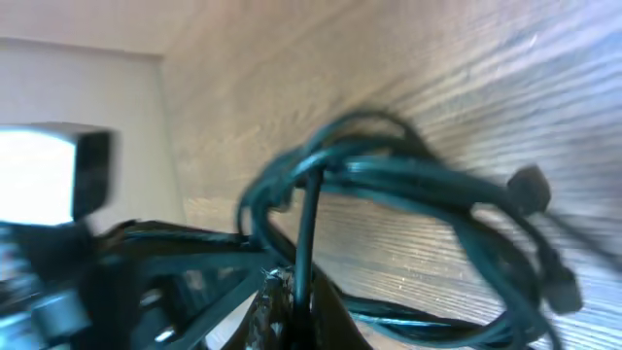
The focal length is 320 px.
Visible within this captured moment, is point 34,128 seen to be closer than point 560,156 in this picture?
Yes

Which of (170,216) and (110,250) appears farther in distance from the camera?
(170,216)

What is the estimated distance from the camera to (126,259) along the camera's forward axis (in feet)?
0.471

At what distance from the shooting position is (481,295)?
10.47 inches

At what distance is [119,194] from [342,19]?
726 mm

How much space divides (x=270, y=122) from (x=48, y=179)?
13.95 inches

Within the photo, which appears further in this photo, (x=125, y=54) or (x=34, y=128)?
(x=125, y=54)

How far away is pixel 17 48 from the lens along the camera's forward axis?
681 mm

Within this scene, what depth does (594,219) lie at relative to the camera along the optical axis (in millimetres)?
202

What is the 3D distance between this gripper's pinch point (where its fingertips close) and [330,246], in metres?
0.320

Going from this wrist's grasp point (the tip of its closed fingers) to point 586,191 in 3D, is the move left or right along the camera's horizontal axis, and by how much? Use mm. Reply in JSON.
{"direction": "right", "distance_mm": 181}

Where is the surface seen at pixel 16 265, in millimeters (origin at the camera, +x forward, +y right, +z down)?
(141, -132, 42)

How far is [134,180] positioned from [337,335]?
0.890m

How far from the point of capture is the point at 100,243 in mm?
166

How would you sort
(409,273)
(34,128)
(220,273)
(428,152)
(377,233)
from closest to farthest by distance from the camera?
(34,128) → (220,273) → (428,152) → (409,273) → (377,233)

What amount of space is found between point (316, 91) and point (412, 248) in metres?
0.211

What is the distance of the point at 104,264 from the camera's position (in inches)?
5.52

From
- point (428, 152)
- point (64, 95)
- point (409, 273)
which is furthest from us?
point (64, 95)

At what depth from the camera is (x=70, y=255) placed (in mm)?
149

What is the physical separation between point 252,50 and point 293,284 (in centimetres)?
46.4

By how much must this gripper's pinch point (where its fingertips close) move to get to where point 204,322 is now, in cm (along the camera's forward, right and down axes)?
(6.6, -5.3, 4.1)

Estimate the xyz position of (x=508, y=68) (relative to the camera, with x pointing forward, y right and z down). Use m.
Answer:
(0.226, 0.145, -0.076)

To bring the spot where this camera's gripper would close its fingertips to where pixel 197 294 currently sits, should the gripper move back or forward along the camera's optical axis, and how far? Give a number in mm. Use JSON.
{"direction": "forward", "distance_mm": 70}

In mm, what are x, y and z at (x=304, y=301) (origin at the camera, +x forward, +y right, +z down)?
(78, -1, 32)

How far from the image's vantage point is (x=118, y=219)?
79.3 cm

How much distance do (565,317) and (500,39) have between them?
205mm

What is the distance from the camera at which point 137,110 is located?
83.3 cm
